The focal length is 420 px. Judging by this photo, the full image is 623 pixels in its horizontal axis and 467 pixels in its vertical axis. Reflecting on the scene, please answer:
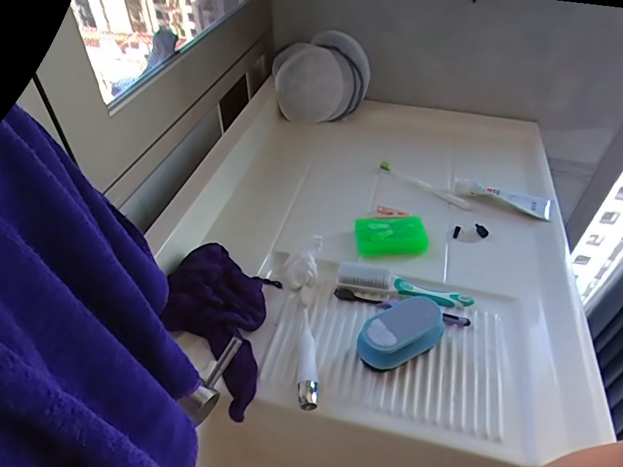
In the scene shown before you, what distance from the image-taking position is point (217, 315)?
1.738 feet

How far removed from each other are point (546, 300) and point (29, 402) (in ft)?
2.887

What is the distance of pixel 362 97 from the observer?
917 mm

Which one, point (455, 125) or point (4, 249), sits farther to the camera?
point (455, 125)

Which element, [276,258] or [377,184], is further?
[377,184]

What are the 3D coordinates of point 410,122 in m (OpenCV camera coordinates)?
(0.213, -0.239, 0.906)

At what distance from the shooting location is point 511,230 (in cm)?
67.8

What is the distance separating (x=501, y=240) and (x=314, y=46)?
52.3 centimetres

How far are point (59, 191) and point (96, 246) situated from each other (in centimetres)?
3.0

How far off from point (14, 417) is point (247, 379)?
43.4 cm

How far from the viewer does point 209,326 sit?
528 millimetres

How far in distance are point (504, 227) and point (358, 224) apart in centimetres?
23.2

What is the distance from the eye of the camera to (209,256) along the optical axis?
1.910ft

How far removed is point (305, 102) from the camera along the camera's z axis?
90.0 centimetres

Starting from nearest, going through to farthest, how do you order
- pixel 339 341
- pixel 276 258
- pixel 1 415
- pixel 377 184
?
pixel 1 415 < pixel 339 341 < pixel 276 258 < pixel 377 184

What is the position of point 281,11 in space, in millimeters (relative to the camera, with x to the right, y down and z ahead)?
(-64, -468, 884)

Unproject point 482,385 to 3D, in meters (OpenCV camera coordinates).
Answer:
(0.202, 0.181, 0.498)

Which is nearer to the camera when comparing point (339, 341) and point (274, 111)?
point (339, 341)

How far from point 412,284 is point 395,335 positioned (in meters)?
0.122

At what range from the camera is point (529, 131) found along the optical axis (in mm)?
894

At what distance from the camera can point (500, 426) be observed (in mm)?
464

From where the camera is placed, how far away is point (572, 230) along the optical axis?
114.8cm

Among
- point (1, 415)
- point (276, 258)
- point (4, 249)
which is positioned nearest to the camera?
point (1, 415)
